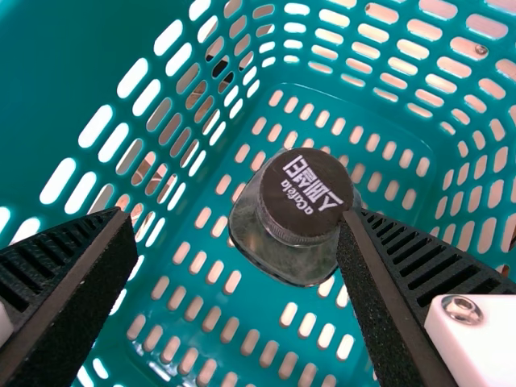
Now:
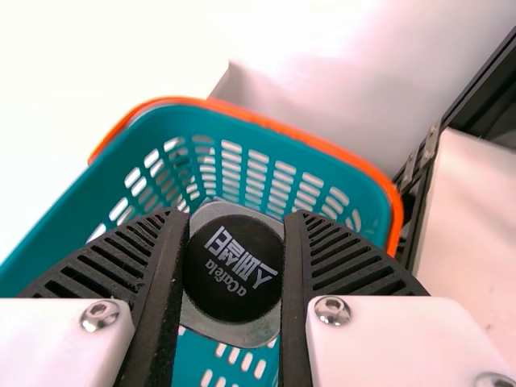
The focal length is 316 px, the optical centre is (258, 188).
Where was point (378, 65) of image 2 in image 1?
out of view
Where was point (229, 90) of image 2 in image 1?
out of view
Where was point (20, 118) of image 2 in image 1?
out of view
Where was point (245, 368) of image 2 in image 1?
[342, 303]
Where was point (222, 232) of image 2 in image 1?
moved
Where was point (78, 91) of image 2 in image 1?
out of view
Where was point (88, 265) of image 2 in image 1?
on the gripper
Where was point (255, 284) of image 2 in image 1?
moved
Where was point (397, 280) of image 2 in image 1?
on the gripper
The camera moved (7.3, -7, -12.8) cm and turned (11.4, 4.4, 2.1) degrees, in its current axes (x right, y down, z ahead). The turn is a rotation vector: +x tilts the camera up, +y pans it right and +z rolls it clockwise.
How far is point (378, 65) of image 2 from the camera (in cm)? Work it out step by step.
Same point in image 1: out of view, so can't triangulate
Depth ~ 54.5 cm
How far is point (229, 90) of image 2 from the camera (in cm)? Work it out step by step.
Same point in image 1: out of view, so can't triangulate
Depth ~ 73.9 cm
